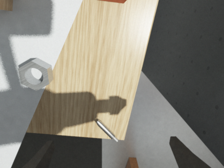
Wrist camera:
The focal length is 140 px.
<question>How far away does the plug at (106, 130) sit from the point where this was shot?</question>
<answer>roughly 21.6cm</answer>
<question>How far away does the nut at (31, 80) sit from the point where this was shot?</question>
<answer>roughly 17.7cm</answer>
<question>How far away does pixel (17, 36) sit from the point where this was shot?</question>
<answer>roughly 16.6cm</answer>
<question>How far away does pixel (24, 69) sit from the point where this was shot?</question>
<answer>roughly 16.4cm</answer>
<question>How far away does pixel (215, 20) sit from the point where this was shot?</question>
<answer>roughly 28.8cm</answer>
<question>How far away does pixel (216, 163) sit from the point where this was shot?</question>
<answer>roughly 142.5cm</answer>
